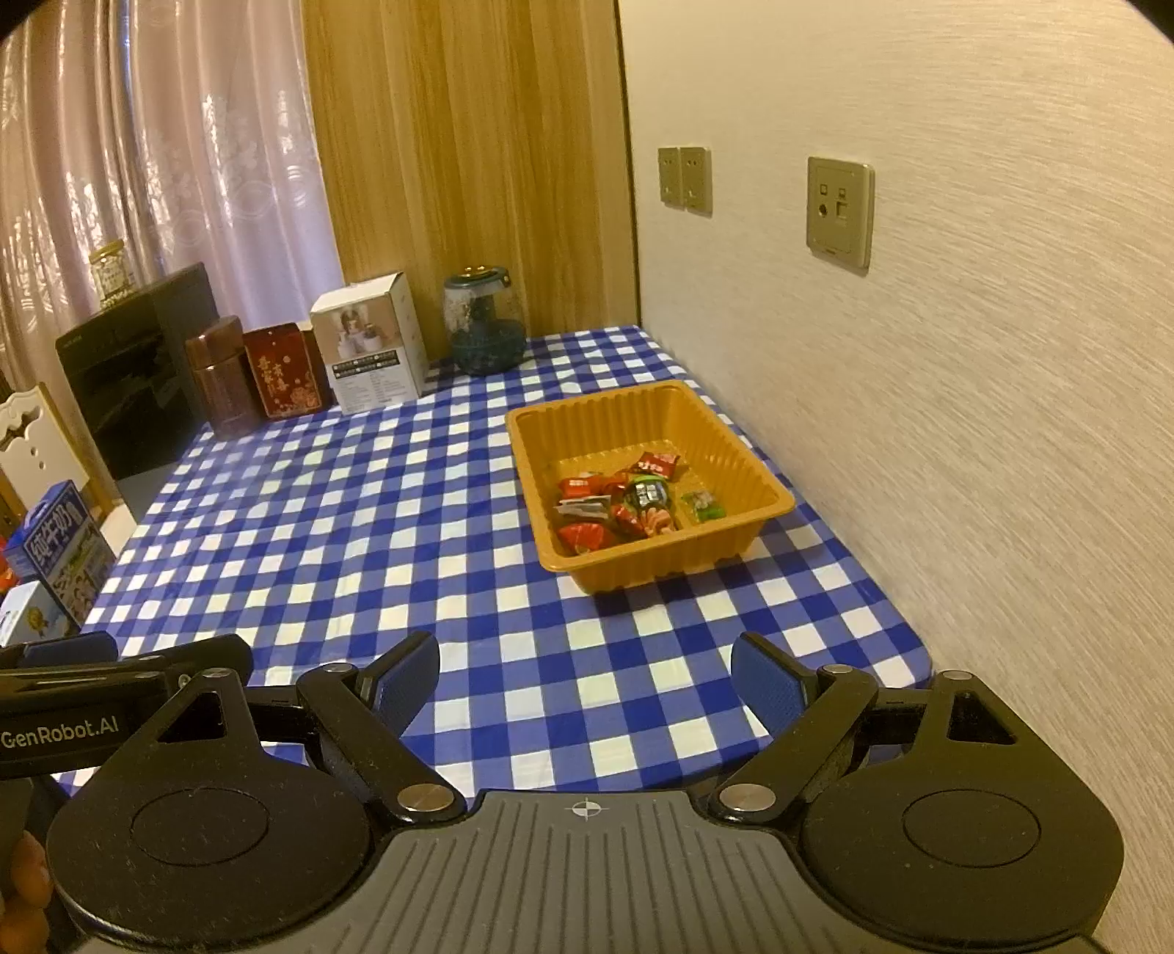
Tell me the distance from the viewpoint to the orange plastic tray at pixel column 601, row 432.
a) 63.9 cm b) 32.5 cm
a) 63.9 cm
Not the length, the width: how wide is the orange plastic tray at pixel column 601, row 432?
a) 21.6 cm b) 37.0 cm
a) 21.6 cm
